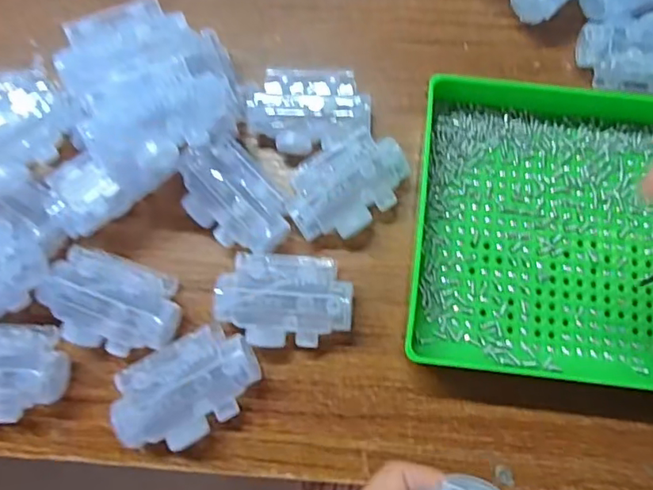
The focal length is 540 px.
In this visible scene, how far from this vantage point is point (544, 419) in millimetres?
284

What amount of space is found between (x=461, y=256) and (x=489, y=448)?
0.098 metres

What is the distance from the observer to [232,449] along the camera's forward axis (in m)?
0.292

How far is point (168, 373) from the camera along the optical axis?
275mm

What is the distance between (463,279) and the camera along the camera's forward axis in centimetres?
28.8

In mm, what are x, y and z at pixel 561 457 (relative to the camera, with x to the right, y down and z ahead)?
(120, 106, 281)

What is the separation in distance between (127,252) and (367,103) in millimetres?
161

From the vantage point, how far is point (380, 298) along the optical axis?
30.1 cm

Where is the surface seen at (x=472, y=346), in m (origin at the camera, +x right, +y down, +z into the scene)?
(0.075, 0.051, 0.281)

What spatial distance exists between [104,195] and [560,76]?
0.272 m

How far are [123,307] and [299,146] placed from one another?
125 millimetres

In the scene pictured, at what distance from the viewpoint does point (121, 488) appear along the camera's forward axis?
1.043 m

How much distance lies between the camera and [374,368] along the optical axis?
0.966ft

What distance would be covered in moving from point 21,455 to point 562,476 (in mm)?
277

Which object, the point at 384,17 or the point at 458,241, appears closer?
the point at 458,241

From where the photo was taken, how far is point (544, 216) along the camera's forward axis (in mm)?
288

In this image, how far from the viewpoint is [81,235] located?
292 mm

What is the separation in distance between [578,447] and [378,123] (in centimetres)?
20.3

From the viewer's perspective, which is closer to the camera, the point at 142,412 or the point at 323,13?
the point at 142,412

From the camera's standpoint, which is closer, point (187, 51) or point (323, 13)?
point (187, 51)

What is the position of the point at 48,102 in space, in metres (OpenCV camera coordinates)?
(-0.144, -0.075, 0.279)
